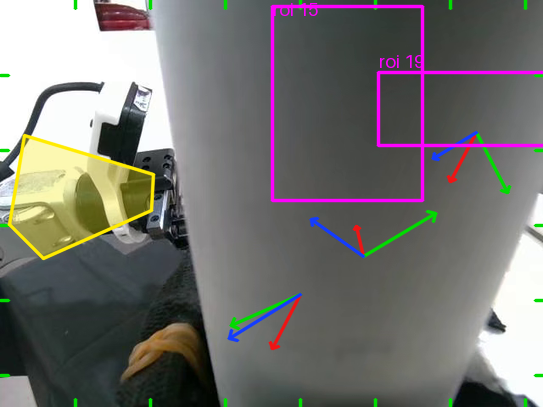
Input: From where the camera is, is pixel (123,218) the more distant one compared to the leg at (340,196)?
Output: yes
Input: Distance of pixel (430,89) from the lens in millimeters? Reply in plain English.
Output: Along the camera's viewing axis, pixel (430,89) is 38 millimetres out.
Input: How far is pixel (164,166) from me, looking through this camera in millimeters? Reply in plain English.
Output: Pixel (164,166) appears at a camera distance of 224 millimetres.
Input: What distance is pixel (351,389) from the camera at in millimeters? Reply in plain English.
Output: Pixel (351,389) has a depth from the camera of 61 millimetres.
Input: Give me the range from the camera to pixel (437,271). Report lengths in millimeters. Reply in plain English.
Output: The camera's distance to pixel (437,271) comes out to 49 millimetres.
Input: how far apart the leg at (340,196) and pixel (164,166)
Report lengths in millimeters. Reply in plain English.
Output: As the crow flies, the leg at (340,196) to pixel (164,166) is 197 millimetres.
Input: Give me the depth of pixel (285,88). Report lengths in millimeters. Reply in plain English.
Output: The estimated depth of pixel (285,88) from the camera is 41 millimetres.
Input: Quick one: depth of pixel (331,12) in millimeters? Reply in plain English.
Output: The photo places pixel (331,12) at a depth of 36 millimetres.
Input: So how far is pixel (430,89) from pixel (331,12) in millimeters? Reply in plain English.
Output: The distance from pixel (430,89) to pixel (331,12) is 14 millimetres.
